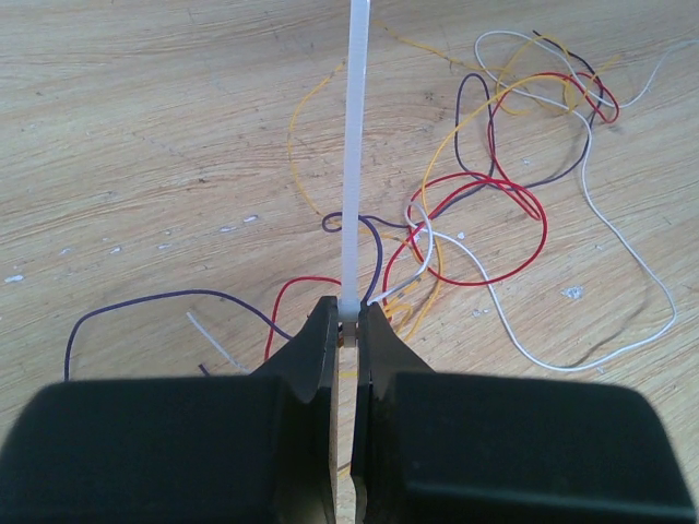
The camera is separated from the spot at pixel (x=516, y=61) by 378 mm.
The camera sees the spot at pixel (x=263, y=176) at a depth of 286 mm.
In this photo, of the spot at pixel (x=46, y=92) and the spot at pixel (x=283, y=477), the one closer to the camera is the spot at pixel (x=283, y=477).
The camera's distance to the spot at pixel (x=308, y=376) comes out to 81 mm.
From where the picture was taken, the spot at pixel (x=111, y=42) is about 308 mm away.
The spot at pixel (x=666, y=142) and the spot at pixel (x=46, y=92) sit about 487 mm from each other.
